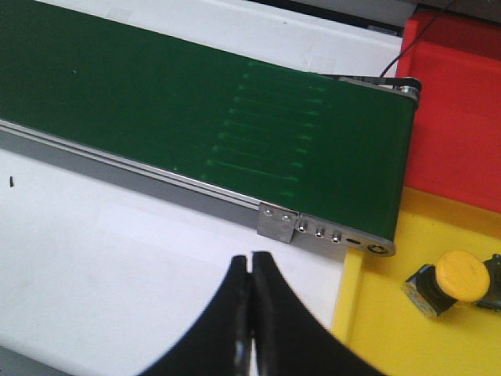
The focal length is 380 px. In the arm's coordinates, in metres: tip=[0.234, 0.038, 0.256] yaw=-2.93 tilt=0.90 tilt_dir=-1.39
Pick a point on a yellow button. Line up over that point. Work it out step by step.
Yellow button: pixel (462, 276)
Going straight down, the gripper lands at: (247, 367)
Error right in the image ≈ 0.158 m
Error up in the image ≈ 0.052 m
Image right, in the arm's axes = (cos(yaw), sin(yaw)) = (cos(-2.93), sin(-2.93)) = (-0.978, -0.210)
Image up, in the arm's axes = (-sin(yaw), cos(yaw)) = (0.210, -0.978)
Move = error right × image right + error up × image up = 0.158 × (-0.978, -0.210) + 0.052 × (0.210, -0.978) = (-0.144, -0.084) m
Goal = tip + move = (0.234, 0.038) + (-0.144, -0.084) = (0.090, -0.046) m
Distance to move = √((-0.144)² + (-0.084)²) = 0.167 m
Already lined up (within 0.02 m)? 0.167 ≥ 0.02, so no
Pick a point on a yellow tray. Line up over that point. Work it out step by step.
Yellow tray: pixel (376, 337)
Going straight down, the gripper lands at: (247, 367)
Error right in the image ≈ 0.112 m
Error up in the image ≈ 0.022 m
Image right, in the arm's axes = (cos(yaw), sin(yaw)) = (cos(-2.93), sin(-2.93)) = (-0.978, -0.210)
Image up, in the arm's axes = (-sin(yaw), cos(yaw)) = (0.210, -0.978)
Move = error right × image right + error up × image up = 0.112 × (-0.978, -0.210) + 0.022 × (0.210, -0.978) = (-0.105, -0.045) m
Goal = tip + move = (0.234, 0.038) + (-0.105, -0.045) = (0.129, -0.007) m
Distance to move = √((-0.105)² + (-0.045)²) = 0.114 m
Already lined up (within 0.02 m)? 0.114 ≥ 0.02, so no
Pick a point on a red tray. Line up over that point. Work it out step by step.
Red tray: pixel (462, 117)
Going straight down, the gripper lands at: (247, 367)
Error right in the image ≈ 0.251 m
Error up in the image ≈ 0.256 m
Image right, in the arm's axes = (cos(yaw), sin(yaw)) = (cos(-2.93), sin(-2.93)) = (-0.978, -0.210)
Image up, in the arm's axes = (-sin(yaw), cos(yaw)) = (0.210, -0.978)
Move = error right × image right + error up × image up = 0.251 × (-0.978, -0.210) + 0.256 × (0.210, -0.978) = (-0.192, -0.303) m
Goal = tip + move = (0.234, 0.038) + (-0.192, -0.303) = (0.042, -0.265) m
Distance to move = √((-0.192)² + (-0.303)²) = 0.359 m
Already lined up (within 0.02 m)? 0.359 ≥ 0.02, so no
